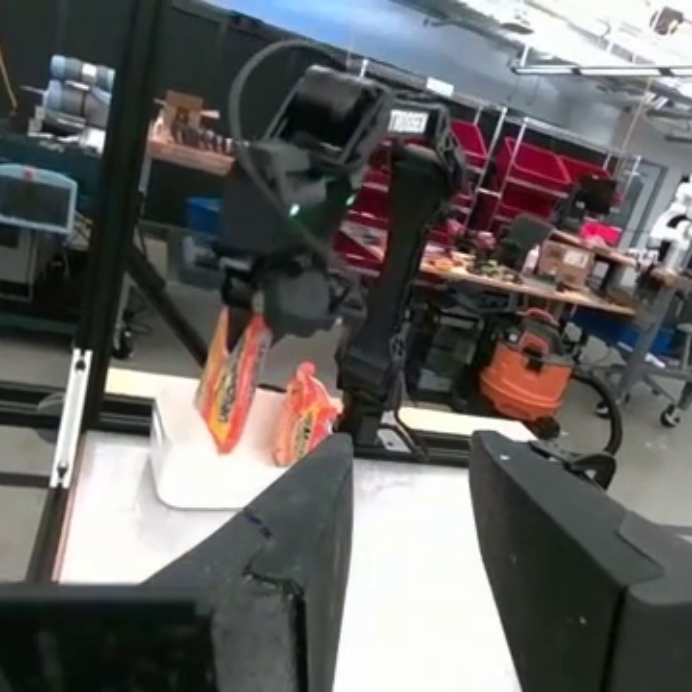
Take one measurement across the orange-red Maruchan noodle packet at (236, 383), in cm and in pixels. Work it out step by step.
Physical span ≈ 5.4 cm
Opposite edges: (203, 373), (255, 389)
Span in pixels = √((255 − 203)² + (389 − 373)²) = 54 px
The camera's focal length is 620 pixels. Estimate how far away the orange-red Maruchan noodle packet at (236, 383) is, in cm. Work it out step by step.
Depth = focal length × physical span / span in pixels = 620 × 5.4 / 54 = 62.0 cm
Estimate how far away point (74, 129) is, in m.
2.573
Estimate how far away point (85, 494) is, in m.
0.627
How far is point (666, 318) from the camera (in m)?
3.717
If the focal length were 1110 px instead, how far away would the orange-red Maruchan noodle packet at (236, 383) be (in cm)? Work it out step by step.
Depth = focal length × physical span / span in pixels = 1110 × 5.4 / 54 = 111.0 cm
